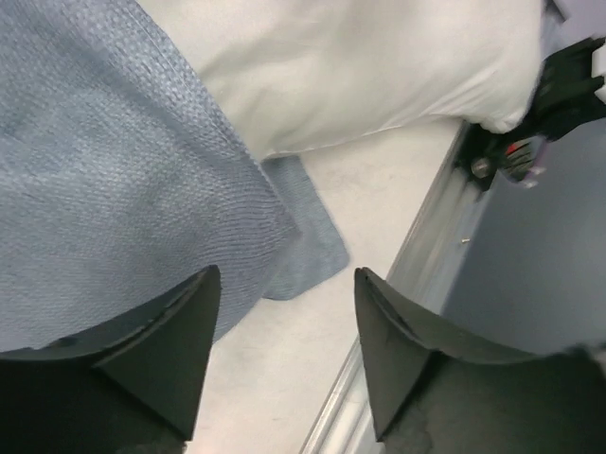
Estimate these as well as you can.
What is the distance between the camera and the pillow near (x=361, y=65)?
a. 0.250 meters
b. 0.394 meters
a. 0.250 meters
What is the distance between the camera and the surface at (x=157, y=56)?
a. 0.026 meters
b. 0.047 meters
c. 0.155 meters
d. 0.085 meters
c. 0.155 meters
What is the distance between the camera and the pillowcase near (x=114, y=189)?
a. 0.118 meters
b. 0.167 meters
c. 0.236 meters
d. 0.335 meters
b. 0.167 meters
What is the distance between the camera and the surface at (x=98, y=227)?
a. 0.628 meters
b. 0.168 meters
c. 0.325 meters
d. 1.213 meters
b. 0.168 meters
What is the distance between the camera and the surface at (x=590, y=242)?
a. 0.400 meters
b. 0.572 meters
b. 0.572 meters
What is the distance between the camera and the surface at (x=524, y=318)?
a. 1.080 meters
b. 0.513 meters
b. 0.513 meters
